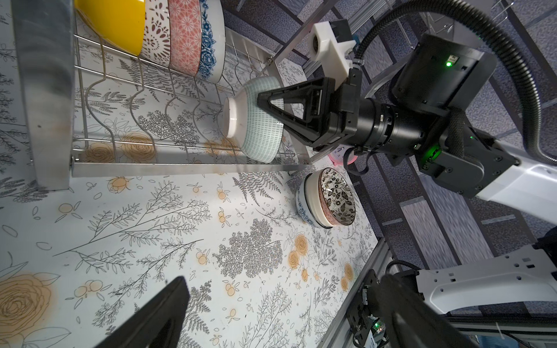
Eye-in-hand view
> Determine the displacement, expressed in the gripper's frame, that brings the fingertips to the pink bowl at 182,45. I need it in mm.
Left 128 millimetres, up 112 millimetres, forward 236 millimetres.
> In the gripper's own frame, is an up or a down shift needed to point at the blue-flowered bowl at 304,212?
Down.
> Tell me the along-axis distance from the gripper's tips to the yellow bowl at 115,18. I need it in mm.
194 millimetres.
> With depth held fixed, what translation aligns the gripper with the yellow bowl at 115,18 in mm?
Left 178 millimetres, up 132 millimetres.
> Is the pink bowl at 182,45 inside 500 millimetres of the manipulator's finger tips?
Yep.
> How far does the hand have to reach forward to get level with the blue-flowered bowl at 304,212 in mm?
257 millimetres.
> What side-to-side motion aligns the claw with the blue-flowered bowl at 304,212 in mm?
Right 48 millimetres.
